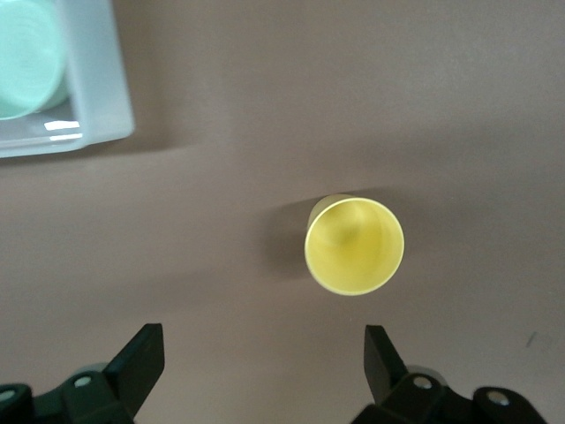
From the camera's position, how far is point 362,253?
0.314 meters

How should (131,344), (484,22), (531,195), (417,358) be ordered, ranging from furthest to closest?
(417,358)
(531,195)
(484,22)
(131,344)

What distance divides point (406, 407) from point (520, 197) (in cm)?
32.6

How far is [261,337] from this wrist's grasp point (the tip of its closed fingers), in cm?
22.0

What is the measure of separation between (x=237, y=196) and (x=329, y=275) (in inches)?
4.67

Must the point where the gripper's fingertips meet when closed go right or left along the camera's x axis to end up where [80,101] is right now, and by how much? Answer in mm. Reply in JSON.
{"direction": "left", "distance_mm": 123}

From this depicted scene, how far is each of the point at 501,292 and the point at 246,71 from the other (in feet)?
1.133

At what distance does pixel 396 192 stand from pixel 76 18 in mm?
293

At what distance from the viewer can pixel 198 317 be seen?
0.365m

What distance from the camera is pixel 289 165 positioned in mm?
329

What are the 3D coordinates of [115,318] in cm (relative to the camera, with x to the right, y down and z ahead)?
(-18.2, 11.0, 36.5)

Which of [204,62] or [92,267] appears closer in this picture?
[204,62]

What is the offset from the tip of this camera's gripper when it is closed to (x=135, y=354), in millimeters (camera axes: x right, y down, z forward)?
(-44, -12, -41)

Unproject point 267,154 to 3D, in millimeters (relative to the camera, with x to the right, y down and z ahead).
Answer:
(-17, -59, 326)

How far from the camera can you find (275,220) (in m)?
0.341

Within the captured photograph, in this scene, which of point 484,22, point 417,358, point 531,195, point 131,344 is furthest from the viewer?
point 417,358

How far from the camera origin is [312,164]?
1.079 ft

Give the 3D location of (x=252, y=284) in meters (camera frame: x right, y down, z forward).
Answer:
(-0.035, 0.072, 0.357)

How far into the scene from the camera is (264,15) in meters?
0.298

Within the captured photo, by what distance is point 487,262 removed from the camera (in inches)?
13.95

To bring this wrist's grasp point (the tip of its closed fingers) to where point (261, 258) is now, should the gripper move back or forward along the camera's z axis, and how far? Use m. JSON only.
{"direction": "forward", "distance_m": 0.186}

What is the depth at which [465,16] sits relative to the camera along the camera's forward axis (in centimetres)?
30.0

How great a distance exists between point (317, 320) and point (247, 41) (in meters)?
0.283

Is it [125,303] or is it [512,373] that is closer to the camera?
[125,303]

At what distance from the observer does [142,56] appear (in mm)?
305

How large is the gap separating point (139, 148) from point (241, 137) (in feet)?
0.319
